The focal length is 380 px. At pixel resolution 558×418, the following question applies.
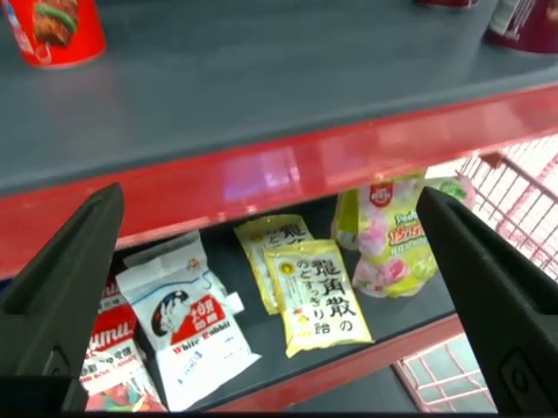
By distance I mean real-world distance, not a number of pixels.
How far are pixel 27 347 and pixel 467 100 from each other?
286 mm

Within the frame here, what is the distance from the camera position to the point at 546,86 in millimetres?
295

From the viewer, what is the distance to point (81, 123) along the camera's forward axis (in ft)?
0.756

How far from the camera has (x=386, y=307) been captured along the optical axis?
635 millimetres

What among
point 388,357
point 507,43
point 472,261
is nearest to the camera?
point 472,261

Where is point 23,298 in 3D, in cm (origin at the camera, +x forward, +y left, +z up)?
(7.8, 5.5, -2.0)

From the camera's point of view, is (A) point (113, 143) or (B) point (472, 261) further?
(A) point (113, 143)

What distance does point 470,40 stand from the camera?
34.7 centimetres

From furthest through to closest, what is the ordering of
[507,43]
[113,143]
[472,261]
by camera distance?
[507,43] > [113,143] > [472,261]

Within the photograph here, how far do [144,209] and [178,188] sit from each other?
22 mm

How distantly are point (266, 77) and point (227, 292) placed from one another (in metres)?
0.425

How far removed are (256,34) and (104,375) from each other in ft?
1.496

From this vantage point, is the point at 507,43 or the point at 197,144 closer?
the point at 197,144

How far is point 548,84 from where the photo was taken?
29.5 cm

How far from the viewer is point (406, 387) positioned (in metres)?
0.939

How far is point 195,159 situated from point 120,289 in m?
0.421

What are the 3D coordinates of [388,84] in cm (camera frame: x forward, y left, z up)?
(27.6, -7.6, 8.7)

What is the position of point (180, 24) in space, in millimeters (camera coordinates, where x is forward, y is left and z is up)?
(363, 95, 178)

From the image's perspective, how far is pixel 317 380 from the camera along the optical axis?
569 millimetres

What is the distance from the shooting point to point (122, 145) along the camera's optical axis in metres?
0.212

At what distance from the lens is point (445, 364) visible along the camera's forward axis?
1001 millimetres

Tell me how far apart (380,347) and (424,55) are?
43.9 cm

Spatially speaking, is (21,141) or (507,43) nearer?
(21,141)
